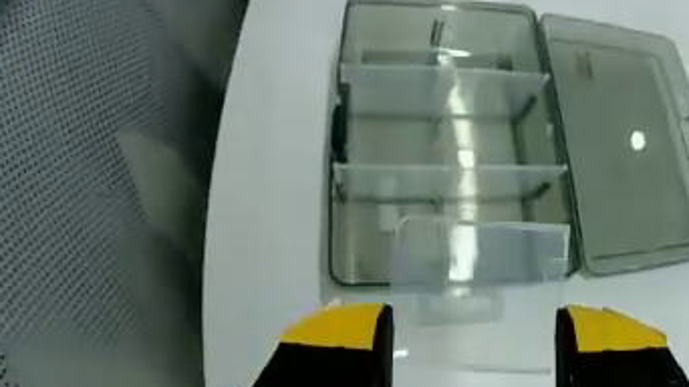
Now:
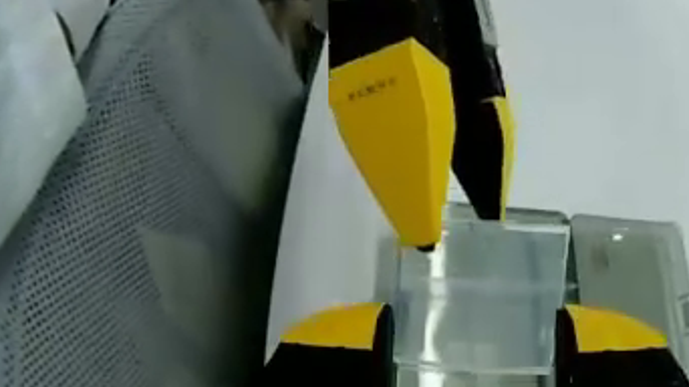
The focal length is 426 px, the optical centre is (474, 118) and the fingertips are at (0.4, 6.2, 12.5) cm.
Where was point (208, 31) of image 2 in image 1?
out of view
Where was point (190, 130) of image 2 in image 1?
out of view
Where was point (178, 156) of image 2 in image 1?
[127, 0]
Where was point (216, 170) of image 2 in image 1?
[167, 20]
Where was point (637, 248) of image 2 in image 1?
[626, 60]
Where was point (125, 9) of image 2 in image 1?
out of view
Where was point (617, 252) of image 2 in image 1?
[602, 62]
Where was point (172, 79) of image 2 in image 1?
out of view
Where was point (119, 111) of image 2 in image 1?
out of view
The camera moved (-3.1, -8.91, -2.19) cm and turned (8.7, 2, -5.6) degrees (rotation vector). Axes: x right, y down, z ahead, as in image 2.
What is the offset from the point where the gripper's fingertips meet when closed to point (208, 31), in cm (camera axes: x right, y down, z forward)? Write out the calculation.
Same point in image 1: out of view, so can't triangulate
Estimated depth ≈ 22.7 cm
Right of the camera ≈ -16.8 cm
Down from the camera ≈ -5.5 cm
From the fingertips = (right, down, depth) − fingertips = (-16.8, -5.5, 22.7) − (0.4, 6.2, 12.5) = (-17.2, -11.7, 10.2) cm
If I closed now, would that point be between the fingertips? no
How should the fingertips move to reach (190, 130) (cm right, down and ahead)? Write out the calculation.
Same point in image 1: out of view, so can't triangulate
Estimated depth ≈ 22.2 cm
Right of the camera ≈ -17.6 cm
Down from the camera ≈ 0.7 cm
From the fingertips = (right, down, depth) − fingertips = (-17.6, 0.7, 22.2) − (0.4, 6.2, 12.5) = (-18.0, -5.5, 9.7) cm
If I closed now, would that point be between the fingertips? no
